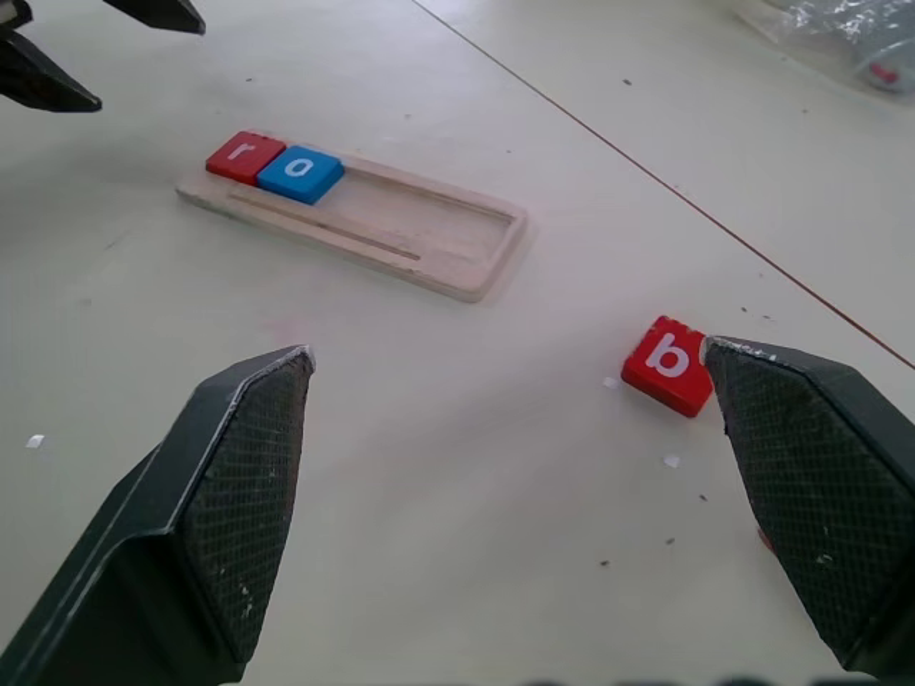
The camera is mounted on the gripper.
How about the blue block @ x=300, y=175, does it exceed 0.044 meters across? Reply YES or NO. NO
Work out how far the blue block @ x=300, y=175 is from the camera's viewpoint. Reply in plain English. The blue block @ x=300, y=175 sits 0.26 meters from the camera.
